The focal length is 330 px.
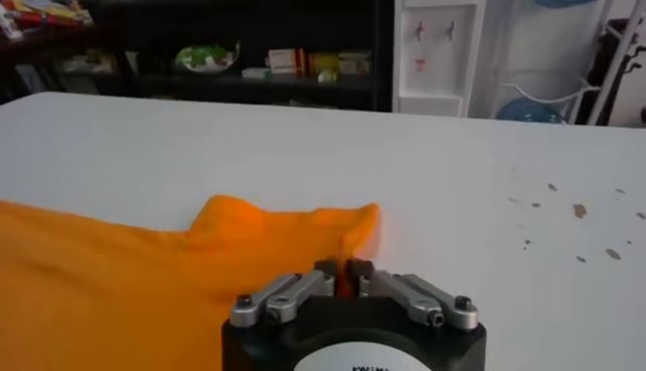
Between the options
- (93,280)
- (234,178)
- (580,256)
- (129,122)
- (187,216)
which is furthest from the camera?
(129,122)

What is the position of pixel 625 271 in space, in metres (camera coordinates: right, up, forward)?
(0.195, -0.053, 0.214)

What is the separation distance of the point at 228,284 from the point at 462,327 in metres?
0.172

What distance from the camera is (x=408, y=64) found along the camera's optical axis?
1.280 metres

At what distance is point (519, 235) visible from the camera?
0.247 meters

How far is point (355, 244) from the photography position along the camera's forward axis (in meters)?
0.257

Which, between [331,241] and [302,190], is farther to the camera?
[302,190]

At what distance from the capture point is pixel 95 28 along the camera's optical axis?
1535mm

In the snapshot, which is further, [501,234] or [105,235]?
[105,235]

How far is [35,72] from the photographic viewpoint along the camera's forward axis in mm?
2217

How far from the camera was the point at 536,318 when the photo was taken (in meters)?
0.196

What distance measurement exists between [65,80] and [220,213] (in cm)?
271.0

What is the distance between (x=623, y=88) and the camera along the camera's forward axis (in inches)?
54.42

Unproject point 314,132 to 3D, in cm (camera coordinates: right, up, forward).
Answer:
(-1.4, 7.0, 40.5)

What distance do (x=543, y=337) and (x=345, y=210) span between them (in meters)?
0.156

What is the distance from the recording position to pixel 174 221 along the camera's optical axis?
0.299 metres

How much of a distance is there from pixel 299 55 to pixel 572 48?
3.929ft

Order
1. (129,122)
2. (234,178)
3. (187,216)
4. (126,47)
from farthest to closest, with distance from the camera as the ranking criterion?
(126,47) > (129,122) > (234,178) > (187,216)

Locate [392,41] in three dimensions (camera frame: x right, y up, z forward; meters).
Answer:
(0.267, 0.598, 1.332)

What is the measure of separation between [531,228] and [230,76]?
174.8 cm

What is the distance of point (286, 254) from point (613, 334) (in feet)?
0.689

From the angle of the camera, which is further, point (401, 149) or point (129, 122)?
point (129, 122)

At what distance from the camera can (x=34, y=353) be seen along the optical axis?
236 mm
